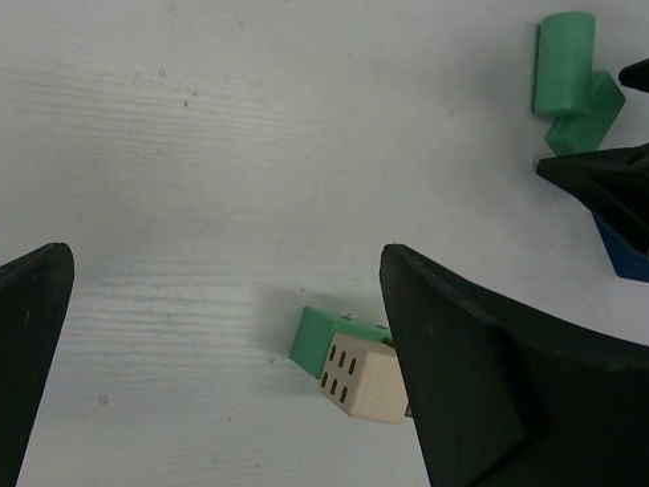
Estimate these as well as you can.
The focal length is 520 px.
Which way does the green block at pixel 316,329 slide in the picture if it's pulled toward the green cylinder at pixel 567,32, right or left? Answer: right
If this photo were printed and then turned round through a half circle, which side would the green cylinder at pixel 567,32 be on, left or right? Answer: left
